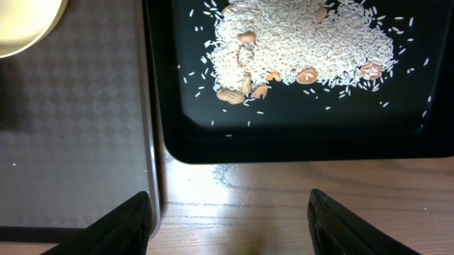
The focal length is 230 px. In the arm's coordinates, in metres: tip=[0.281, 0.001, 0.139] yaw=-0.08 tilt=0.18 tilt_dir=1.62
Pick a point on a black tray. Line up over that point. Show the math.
Black tray: at (363, 130)
Spot straight below the gripper: (228, 124)
Offset right in the image ~ 0.139 m
Offset up in the image ~ -0.006 m
Image right, in the arm's axes = (cos(yaw), sin(yaw)) = (cos(-0.08), sin(-0.08)) = (0.997, -0.080)
Image up, in the arm's axes = (-sin(yaw), cos(yaw)) = (0.080, 0.997)
Move = offset right * image right + offset up * image up = 0.139 * (0.997, -0.080) + (-0.006) * (0.080, 0.997) = (0.138, -0.017) m
Target = tip + move = (0.281, 0.001) + (0.138, -0.017) = (0.419, -0.016) m
Distance to move = sqrt(0.138**2 + (-0.017)**2) = 0.139 m
Lined up before the move (within 0.02 m)? 0.139 >= 0.02, so no
